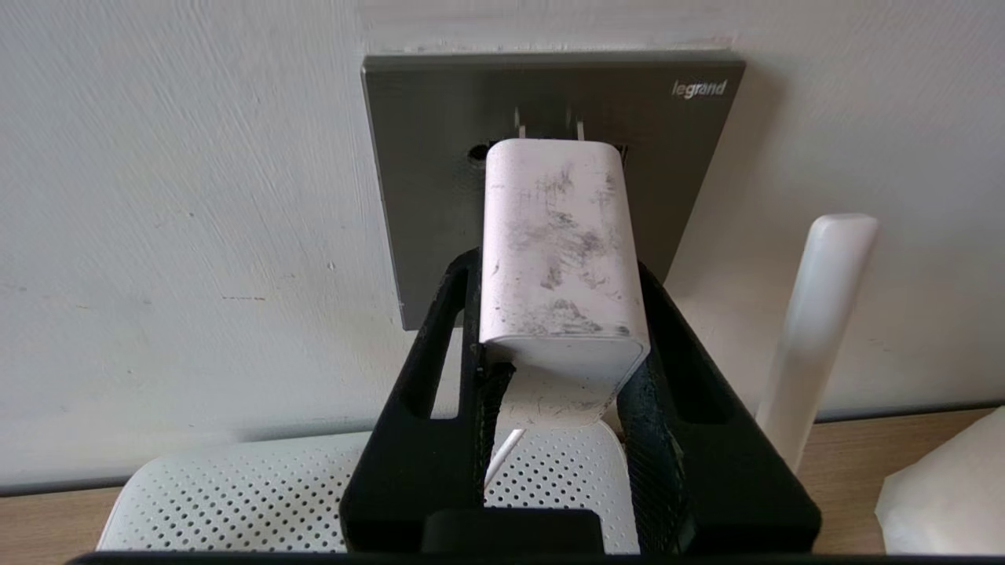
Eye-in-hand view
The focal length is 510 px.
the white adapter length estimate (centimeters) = 5.2
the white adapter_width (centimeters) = 3.0
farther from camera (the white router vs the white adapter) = white router
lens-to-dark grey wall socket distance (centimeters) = 12.8
